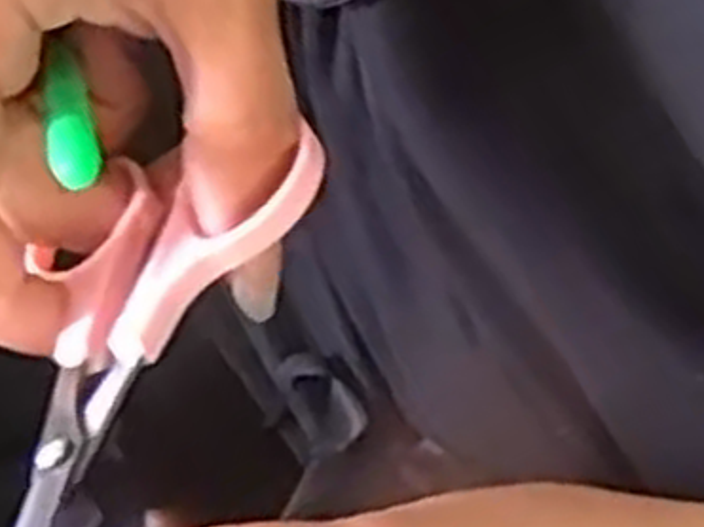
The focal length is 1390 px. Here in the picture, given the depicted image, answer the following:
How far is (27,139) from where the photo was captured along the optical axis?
26.6 cm

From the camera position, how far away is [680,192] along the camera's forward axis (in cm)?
29.8

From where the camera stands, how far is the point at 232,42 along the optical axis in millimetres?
247

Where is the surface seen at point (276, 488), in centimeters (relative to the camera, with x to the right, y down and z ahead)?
(-2.2, 6.4, 39.8)

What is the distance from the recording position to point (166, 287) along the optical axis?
0.801 feet

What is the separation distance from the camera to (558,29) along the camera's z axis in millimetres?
300

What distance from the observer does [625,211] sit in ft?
1.02

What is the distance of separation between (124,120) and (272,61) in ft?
0.14

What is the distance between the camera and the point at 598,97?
30.2cm

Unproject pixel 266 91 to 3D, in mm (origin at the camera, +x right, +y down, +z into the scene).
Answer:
(-15, -31, 248)

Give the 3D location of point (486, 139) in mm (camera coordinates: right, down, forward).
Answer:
(32, -29, 326)

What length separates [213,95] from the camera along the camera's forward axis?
246 mm

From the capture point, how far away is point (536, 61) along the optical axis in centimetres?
30.8
